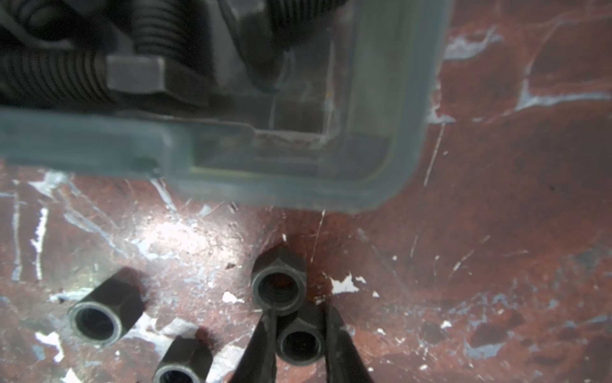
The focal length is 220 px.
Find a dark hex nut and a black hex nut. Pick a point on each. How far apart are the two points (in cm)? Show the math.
Dark hex nut: at (279, 267), depth: about 8.1 cm
Black hex nut: at (105, 314), depth: about 9.0 cm
Offset across the image: about 7.7 cm
Depth offset = 9.0 - 8.1 = 0.9 cm
Total distance = sqrt(offset across the image^2 + depth offset^2) = sqrt(7.7^2 + 0.9^2) = 7.8 cm
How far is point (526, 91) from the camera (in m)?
0.074
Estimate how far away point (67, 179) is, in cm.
8.1
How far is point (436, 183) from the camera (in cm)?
8.2
